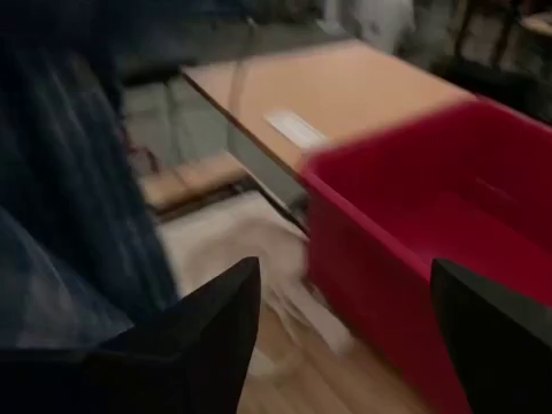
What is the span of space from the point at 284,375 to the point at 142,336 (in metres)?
0.502

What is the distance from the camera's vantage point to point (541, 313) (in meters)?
0.066

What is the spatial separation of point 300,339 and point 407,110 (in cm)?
77.6

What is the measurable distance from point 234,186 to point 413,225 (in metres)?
0.376

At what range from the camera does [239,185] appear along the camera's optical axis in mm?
805

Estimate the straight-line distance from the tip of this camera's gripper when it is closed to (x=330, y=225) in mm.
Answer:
373

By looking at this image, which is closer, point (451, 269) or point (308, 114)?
point (451, 269)

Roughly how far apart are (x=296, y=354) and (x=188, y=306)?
0.503 meters

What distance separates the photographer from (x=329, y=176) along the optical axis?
20.41 inches

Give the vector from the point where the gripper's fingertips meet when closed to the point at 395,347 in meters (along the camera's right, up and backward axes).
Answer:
(0.134, -0.163, -0.359)

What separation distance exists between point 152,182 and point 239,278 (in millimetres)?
798

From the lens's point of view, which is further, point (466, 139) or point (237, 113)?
point (237, 113)

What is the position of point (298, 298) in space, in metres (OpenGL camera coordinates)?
(0.036, -0.142, -0.577)

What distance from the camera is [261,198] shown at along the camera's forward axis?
2.441ft

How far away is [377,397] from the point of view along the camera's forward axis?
19.37 inches

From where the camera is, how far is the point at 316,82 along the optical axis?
1.187m

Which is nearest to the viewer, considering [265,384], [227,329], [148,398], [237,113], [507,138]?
[148,398]

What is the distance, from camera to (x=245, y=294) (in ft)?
0.288

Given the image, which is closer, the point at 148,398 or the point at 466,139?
the point at 148,398

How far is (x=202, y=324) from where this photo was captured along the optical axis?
0.067 meters

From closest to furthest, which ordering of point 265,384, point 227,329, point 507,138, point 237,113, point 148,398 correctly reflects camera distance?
point 148,398 < point 227,329 < point 265,384 < point 507,138 < point 237,113

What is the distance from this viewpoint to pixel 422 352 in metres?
0.416

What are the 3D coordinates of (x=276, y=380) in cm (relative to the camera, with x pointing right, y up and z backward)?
(0.2, -24.0, -51.4)

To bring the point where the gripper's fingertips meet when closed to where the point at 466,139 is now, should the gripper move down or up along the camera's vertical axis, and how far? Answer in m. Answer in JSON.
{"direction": "up", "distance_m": 0.150}

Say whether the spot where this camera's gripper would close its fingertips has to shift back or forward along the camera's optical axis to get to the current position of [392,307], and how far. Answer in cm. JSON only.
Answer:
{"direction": "forward", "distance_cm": 32.2}

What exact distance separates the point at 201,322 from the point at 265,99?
1.074 m

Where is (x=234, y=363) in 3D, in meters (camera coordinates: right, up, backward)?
(-0.009, -0.034, -0.082)
